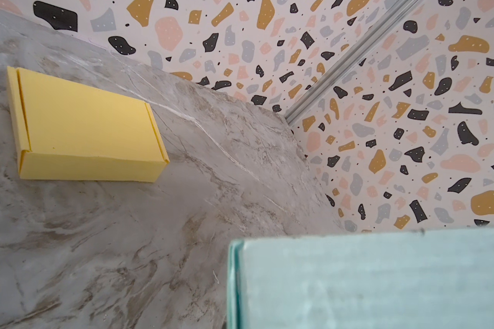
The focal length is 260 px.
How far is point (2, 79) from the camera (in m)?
0.30
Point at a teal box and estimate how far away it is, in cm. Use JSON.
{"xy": [465, 318], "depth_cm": 5.6}
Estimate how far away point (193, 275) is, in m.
0.34
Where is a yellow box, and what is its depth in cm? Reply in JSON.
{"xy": [87, 135], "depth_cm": 28.4}
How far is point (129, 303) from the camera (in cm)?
26.9
